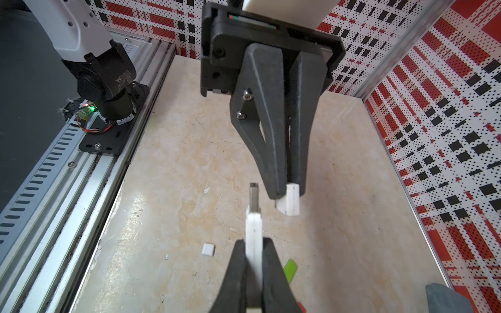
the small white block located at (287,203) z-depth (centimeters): 10
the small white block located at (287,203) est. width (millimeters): 13
